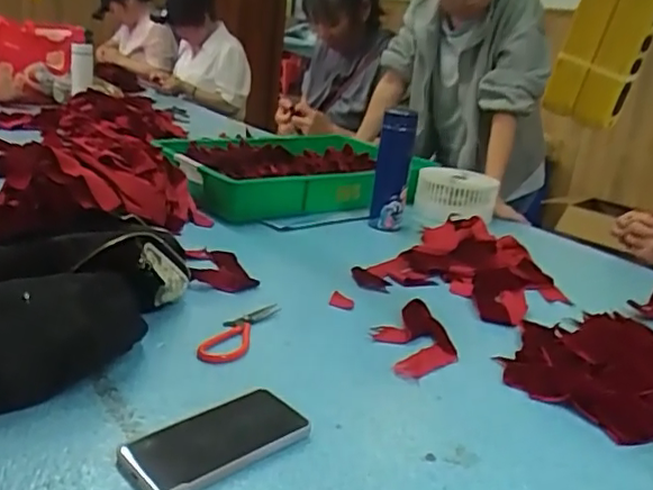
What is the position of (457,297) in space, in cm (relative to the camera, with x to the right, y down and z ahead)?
(19.2, 7.7, 95.0)

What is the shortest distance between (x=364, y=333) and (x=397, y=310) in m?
0.084

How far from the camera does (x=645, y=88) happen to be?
2541 millimetres

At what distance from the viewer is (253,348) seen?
0.725 meters

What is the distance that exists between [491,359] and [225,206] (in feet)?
1.848

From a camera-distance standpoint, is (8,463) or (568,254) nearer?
(8,463)

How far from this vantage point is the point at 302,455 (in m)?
0.576

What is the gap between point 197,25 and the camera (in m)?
2.119

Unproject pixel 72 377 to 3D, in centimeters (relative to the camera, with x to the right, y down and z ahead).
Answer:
(-24.6, 12.8, 61.0)

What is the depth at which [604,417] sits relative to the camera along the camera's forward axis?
67.7 centimetres

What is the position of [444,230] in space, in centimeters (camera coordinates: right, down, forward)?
(19.9, -2.4, 109.3)

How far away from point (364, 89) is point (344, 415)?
1.180 meters

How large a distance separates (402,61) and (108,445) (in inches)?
45.69

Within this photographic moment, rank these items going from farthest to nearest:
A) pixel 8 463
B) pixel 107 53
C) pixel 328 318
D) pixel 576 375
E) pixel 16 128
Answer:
pixel 107 53 → pixel 16 128 → pixel 328 318 → pixel 576 375 → pixel 8 463

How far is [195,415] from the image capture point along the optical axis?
59.4 centimetres

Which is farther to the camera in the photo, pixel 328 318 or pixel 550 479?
pixel 328 318

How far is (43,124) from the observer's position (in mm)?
1567

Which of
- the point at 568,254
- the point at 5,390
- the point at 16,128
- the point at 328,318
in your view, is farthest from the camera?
the point at 16,128

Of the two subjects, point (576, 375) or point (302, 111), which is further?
point (302, 111)

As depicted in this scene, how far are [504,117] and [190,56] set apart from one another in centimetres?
130.7

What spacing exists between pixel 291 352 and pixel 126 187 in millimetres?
420

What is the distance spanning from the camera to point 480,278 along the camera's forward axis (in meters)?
0.982

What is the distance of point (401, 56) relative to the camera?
1.444 metres
